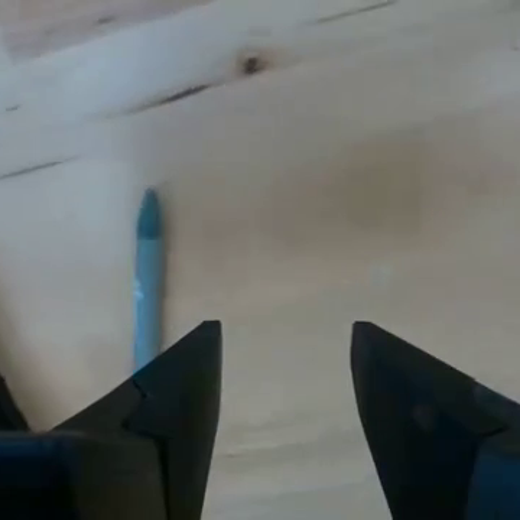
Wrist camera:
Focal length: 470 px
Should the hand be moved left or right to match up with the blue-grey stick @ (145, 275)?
left

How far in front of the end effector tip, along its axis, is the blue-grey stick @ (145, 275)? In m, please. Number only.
0.046

